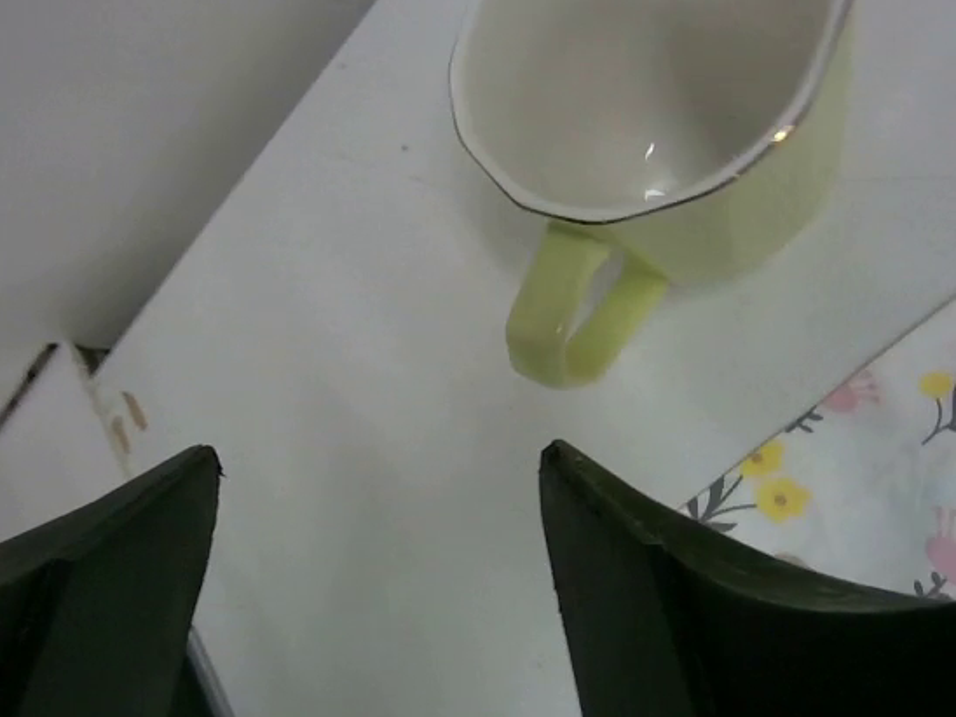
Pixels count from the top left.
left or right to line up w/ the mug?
right
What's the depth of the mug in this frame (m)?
0.229
